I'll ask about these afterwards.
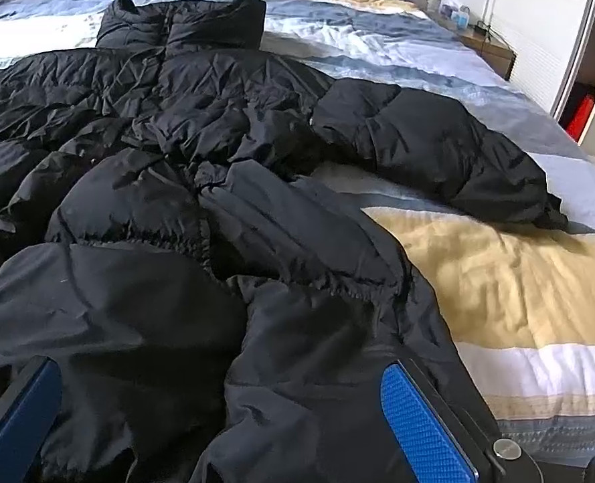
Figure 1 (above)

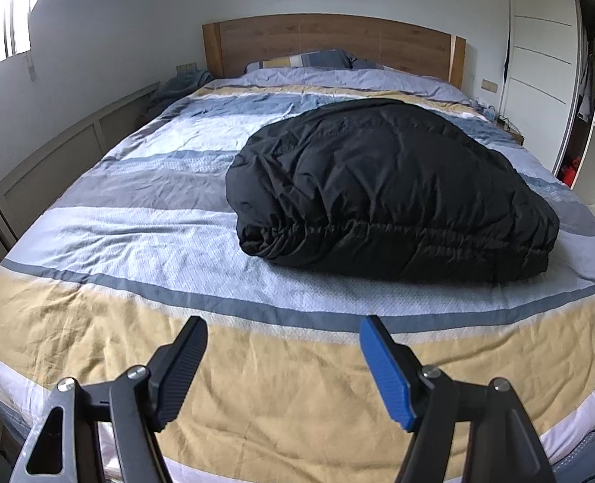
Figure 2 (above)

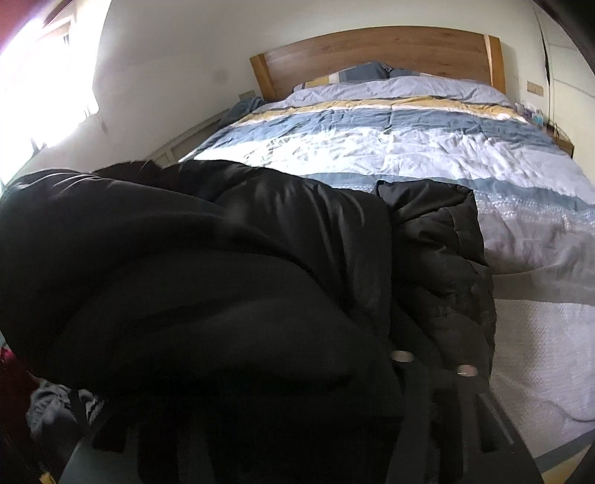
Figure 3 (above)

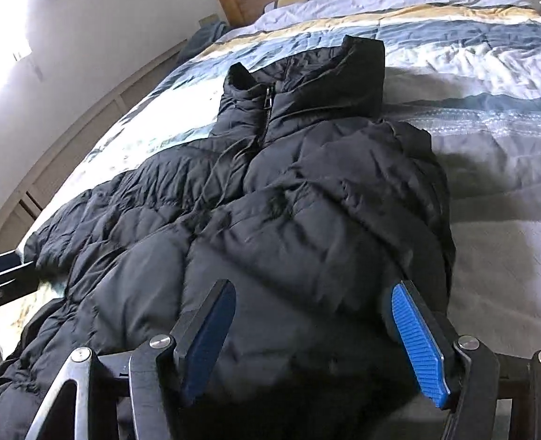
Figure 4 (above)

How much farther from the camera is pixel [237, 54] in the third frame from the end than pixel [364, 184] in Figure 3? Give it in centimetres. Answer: 108.8 cm
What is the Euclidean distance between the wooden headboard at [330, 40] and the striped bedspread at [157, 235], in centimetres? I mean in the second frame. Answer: Around 173.6 cm
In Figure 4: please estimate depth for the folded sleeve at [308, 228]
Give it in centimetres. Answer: Around 18.4 cm
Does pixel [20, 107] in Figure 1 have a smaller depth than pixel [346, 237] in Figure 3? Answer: No
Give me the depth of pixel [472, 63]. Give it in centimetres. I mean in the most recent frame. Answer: Around 41.2 cm
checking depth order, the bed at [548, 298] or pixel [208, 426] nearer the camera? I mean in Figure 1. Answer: Pixel [208, 426]
